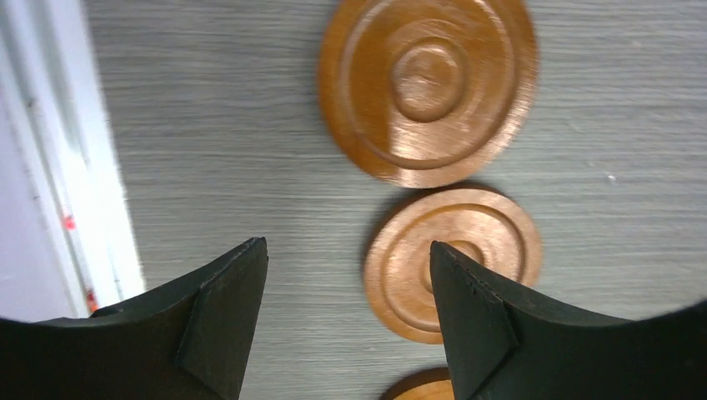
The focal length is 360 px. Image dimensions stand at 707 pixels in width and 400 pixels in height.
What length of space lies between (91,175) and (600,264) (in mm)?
314

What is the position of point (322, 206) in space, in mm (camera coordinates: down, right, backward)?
(2, -18, -208)

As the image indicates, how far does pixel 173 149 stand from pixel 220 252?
0.212ft

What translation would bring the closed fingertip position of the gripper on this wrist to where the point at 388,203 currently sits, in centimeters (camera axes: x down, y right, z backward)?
(-1.7, 2.3, -6.0)

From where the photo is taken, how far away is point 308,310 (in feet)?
0.770

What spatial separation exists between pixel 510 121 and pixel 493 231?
0.064 meters

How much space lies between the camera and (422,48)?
173 millimetres

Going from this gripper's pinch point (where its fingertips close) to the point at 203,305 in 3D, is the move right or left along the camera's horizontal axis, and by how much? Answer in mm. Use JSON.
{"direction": "left", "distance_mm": 34}

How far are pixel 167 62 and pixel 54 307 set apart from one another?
0.173 m

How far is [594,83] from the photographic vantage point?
19.1 cm

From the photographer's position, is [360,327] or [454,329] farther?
[360,327]

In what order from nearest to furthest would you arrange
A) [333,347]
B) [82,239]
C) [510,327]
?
[510,327] < [82,239] < [333,347]

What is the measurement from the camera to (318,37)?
174 millimetres

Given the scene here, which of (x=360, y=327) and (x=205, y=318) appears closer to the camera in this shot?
(x=205, y=318)

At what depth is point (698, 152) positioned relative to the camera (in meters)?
0.211

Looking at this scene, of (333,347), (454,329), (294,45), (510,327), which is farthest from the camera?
(333,347)

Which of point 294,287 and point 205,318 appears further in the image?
point 294,287

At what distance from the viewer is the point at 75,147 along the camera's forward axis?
186mm

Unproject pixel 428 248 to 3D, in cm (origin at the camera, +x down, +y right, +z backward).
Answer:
(2.7, 4.4, -21.3)

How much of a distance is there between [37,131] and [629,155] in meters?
0.325

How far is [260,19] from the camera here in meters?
0.169

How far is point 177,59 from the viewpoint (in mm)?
174

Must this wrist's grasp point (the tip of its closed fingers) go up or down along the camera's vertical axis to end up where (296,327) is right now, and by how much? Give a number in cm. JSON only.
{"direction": "down", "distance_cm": 6.6}

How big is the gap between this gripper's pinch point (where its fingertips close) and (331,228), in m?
0.065

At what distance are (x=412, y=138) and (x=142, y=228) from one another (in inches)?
6.30

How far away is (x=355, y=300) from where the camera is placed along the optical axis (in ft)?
0.768

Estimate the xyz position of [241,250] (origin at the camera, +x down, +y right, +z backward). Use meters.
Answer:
(0.017, -0.039, -0.126)
